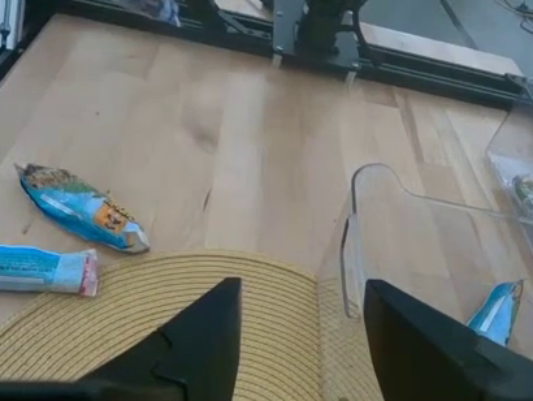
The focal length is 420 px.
Centering the tool tip on the snack wrapper near (70, 201) calls for a sideways translation of 16.5 centimetres left.
Looking down the gripper's axis, the fingertips are behind the snack wrapper near (70, 201) by 22.7 centimetres.
